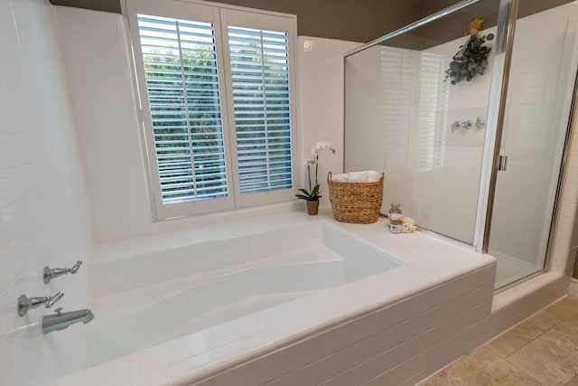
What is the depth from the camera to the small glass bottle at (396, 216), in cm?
171.5
